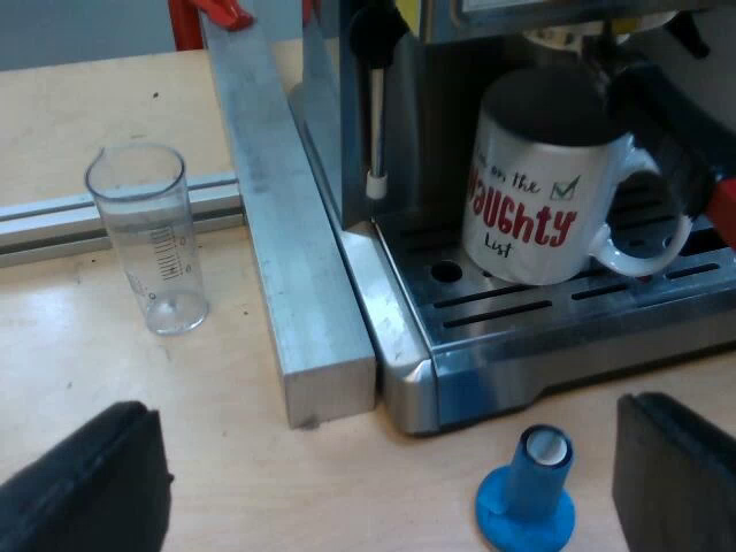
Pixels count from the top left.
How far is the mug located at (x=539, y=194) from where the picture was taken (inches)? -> 14.1 in.
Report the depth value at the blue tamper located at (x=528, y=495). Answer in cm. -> 33.1 cm.
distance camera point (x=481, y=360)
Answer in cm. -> 37.1 cm.
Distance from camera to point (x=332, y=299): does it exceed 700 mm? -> No.
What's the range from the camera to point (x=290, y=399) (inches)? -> 15.1 in.
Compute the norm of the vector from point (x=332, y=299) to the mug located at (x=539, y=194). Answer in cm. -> 13.0 cm.
